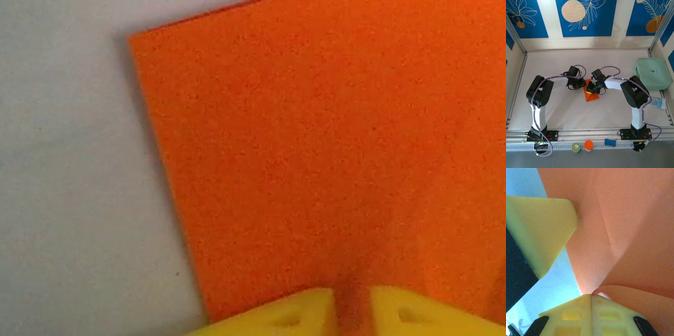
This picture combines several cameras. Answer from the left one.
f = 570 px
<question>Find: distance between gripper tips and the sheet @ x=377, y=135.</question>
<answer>1.2 inches</answer>
